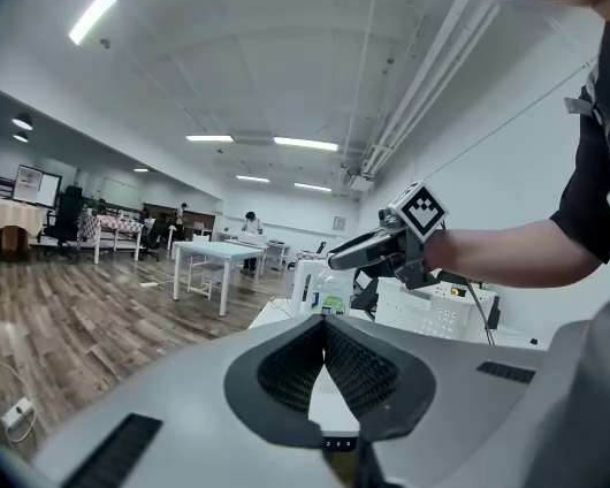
Depth estimate for point 195,245, please.
Close to 2.03m.
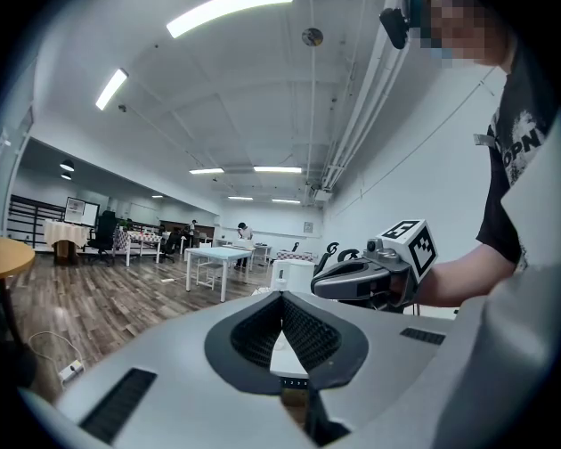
Depth estimate for point 228,291, please.
Close to 2.36m.
